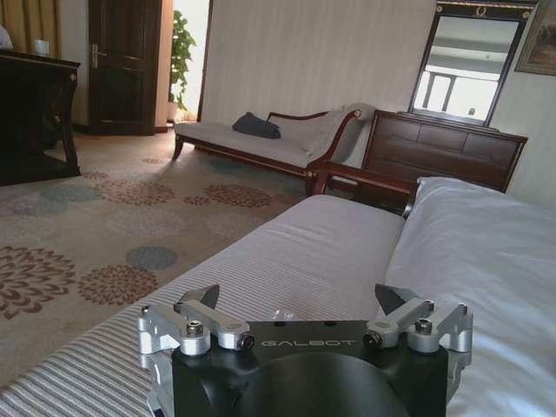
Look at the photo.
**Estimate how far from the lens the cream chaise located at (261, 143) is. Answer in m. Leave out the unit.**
3.12

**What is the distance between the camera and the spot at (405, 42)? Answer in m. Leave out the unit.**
2.99

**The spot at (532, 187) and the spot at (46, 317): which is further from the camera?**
spot at (532, 187)

